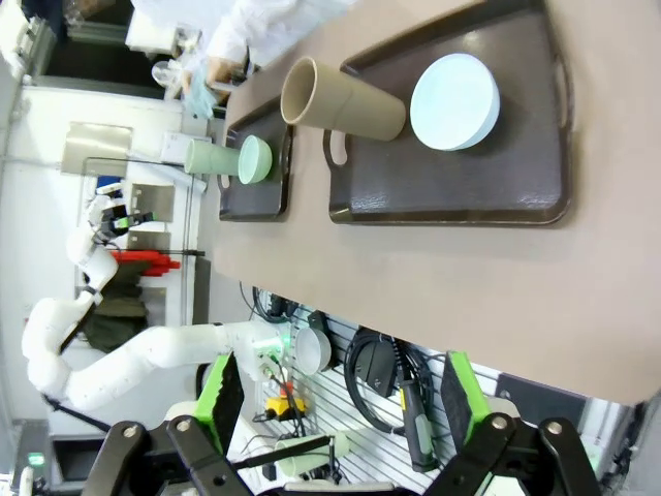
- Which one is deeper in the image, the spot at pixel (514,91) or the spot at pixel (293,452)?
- the spot at pixel (293,452)
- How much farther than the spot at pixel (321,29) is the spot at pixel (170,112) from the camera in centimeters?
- 316 cm
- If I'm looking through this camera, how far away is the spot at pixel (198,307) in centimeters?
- 421 cm
